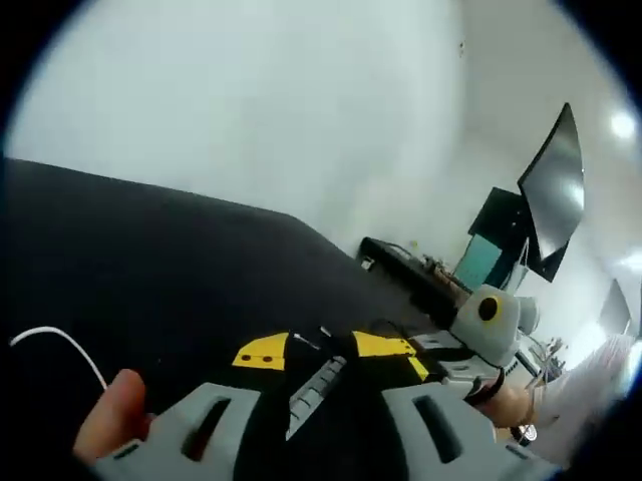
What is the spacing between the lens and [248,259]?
290 mm

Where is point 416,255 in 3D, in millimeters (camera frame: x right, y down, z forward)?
(832, 124, 1812)

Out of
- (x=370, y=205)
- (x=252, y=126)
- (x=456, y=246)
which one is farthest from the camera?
(x=456, y=246)

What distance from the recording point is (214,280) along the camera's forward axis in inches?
8.11

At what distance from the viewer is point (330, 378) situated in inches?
6.36

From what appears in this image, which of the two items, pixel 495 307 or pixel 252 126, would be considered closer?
pixel 495 307

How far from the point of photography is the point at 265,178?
0.511 m

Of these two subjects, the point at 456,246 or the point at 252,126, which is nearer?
the point at 252,126

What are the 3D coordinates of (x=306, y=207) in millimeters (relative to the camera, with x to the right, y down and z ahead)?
(-64, -112, 702)

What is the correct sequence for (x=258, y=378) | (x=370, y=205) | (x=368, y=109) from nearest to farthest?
1. (x=258, y=378)
2. (x=368, y=109)
3. (x=370, y=205)

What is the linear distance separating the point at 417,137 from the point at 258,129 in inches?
36.87

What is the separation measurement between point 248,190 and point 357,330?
40.7 cm

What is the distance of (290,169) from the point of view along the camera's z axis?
0.554m

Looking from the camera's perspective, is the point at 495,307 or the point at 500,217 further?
the point at 500,217

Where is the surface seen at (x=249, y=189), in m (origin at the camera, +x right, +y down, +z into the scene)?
(-0.190, -0.128, 0.495)

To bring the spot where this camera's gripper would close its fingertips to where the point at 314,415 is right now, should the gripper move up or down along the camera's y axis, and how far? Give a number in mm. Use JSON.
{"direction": "down", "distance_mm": 83}

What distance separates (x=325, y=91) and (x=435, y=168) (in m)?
1.406

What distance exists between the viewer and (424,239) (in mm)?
1887

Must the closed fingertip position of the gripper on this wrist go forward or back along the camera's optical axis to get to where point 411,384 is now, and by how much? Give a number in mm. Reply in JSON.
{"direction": "back", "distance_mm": 68}

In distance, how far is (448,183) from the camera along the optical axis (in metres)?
1.798

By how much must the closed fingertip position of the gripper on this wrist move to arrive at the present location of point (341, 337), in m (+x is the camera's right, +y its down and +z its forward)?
(0.022, 0.067, 0.118)

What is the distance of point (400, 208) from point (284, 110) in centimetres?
118.7

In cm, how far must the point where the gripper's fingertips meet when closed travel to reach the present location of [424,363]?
8.5

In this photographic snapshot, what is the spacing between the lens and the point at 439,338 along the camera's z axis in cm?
17.4

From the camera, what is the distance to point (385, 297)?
473 mm

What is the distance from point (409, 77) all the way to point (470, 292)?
0.973 meters

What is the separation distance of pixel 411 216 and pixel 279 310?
5.724ft
